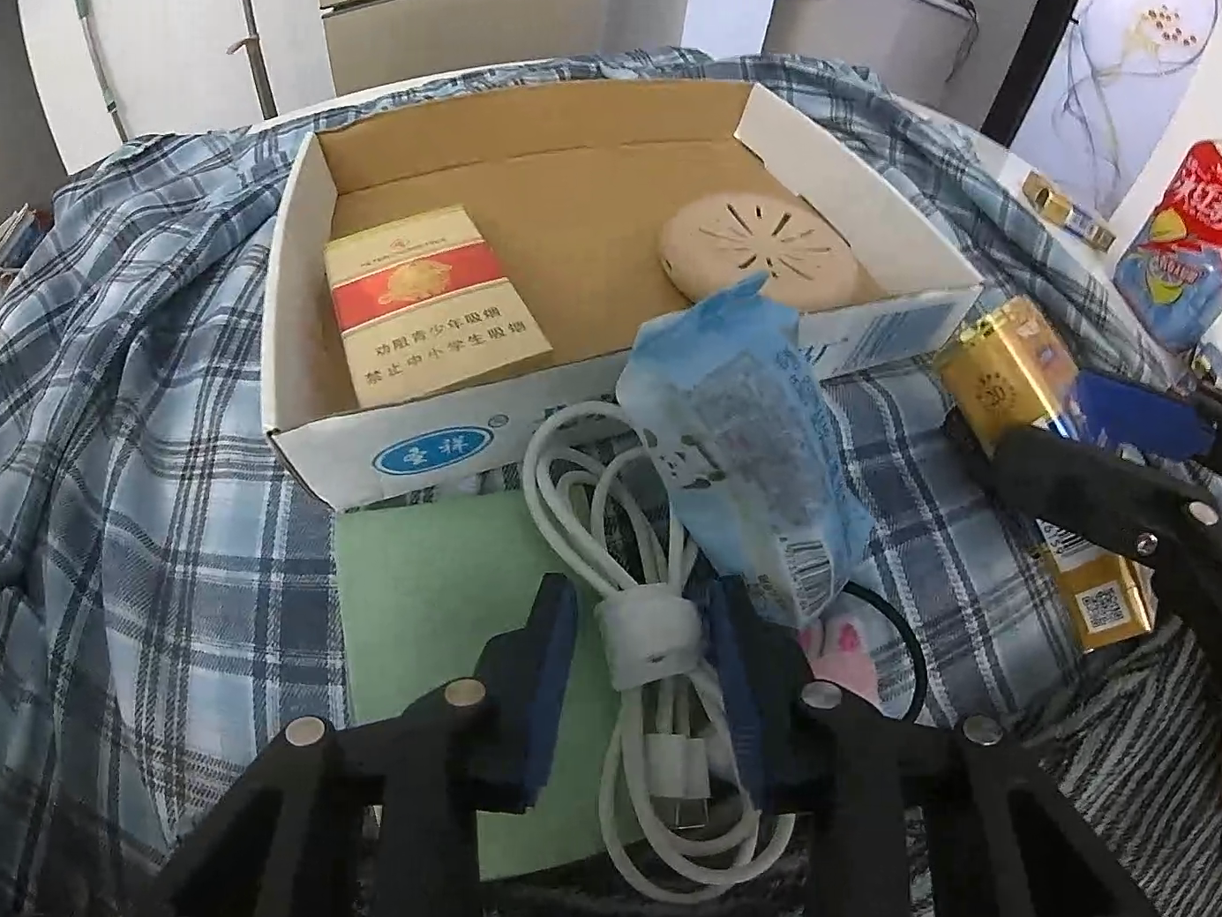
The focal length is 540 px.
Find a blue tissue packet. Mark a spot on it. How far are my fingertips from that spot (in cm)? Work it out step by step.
Where the fingertips would meet: at (641, 593), depth ≈ 13.1 cm
Blue tissue packet: at (719, 392), depth ≈ 10.0 cm
Forward = object depth - fingertip depth = 10.0 - 13.1 = -3.1 cm
Right of the fingertips ≈ 1.4 cm
Down from the fingertips ≈ -4.6 cm
Distance = √(forward² + right² + down²) = √((-3.1)² + 1.4² + (-4.6)²) = 5.7 cm
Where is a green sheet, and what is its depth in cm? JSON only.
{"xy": [434, 579], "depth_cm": 12.2}
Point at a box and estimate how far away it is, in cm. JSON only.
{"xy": [572, 176], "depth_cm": 23.8}
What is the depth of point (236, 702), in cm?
10.7
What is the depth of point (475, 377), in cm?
13.9
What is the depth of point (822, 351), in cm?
16.5
